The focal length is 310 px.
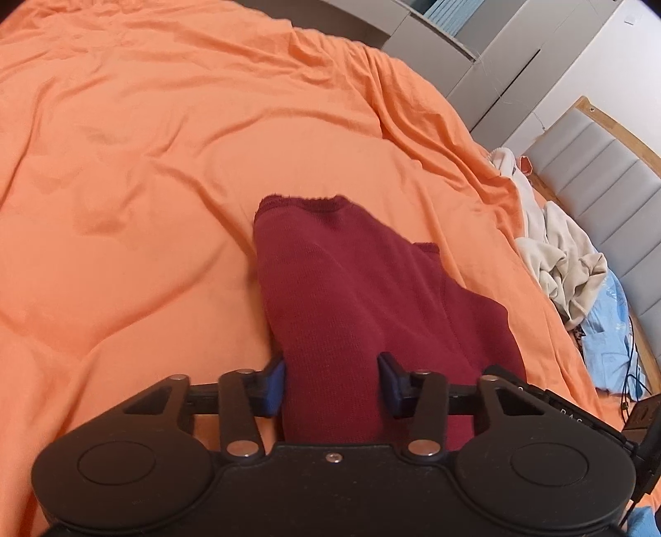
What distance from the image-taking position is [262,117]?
378mm

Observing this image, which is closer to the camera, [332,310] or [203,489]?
[203,489]

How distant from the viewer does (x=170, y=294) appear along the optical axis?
176 mm

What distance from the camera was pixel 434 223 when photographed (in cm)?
41.6

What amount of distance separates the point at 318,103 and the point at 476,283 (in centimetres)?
42.0

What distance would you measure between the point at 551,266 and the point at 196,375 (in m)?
0.705

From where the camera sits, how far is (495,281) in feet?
1.272

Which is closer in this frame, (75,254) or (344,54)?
(75,254)

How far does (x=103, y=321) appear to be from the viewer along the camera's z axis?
0.454 feet

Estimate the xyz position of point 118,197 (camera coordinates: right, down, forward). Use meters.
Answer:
(-0.173, -0.070, 0.194)

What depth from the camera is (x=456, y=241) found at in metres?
0.417

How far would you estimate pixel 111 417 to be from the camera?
6.0 centimetres

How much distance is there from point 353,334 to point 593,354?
0.635 metres

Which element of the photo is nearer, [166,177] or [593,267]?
[166,177]

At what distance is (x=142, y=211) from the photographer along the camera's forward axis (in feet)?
0.654

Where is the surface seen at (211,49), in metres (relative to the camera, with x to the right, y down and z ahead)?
(-0.264, -0.501, 0.473)

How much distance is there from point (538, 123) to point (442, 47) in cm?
80.4
